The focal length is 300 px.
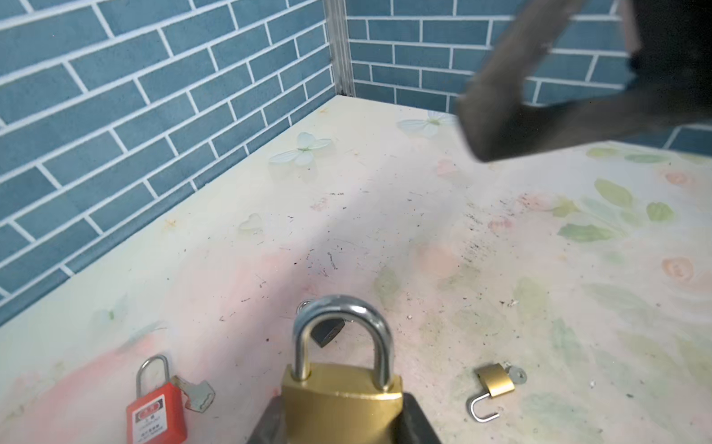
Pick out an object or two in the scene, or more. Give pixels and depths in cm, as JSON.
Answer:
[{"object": "flat key", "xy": [199, 395], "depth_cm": 26.5}, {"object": "brass lock", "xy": [342, 410], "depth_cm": 8.3}]

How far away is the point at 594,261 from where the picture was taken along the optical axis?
324mm

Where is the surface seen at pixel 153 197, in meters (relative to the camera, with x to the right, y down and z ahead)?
(-0.337, -0.038, 0.485)

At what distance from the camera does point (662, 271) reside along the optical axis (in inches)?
12.13

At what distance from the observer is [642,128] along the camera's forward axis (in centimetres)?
8.0

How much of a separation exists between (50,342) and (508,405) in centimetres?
48.2

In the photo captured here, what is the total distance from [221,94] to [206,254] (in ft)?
0.931

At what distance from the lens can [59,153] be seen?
374mm

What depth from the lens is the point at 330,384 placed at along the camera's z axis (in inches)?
3.31

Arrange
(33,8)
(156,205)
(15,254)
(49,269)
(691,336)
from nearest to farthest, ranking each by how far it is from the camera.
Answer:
1. (691,336)
2. (33,8)
3. (15,254)
4. (49,269)
5. (156,205)

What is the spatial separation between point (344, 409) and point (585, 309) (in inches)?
11.72

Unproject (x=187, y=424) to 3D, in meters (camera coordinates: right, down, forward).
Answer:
(-0.149, 0.166, 0.251)

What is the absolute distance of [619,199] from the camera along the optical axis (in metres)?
0.381

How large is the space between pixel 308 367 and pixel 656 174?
510mm

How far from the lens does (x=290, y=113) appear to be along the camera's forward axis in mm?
663

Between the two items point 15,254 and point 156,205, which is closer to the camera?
point 15,254

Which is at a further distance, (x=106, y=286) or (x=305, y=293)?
(x=106, y=286)

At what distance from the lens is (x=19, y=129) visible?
339 mm
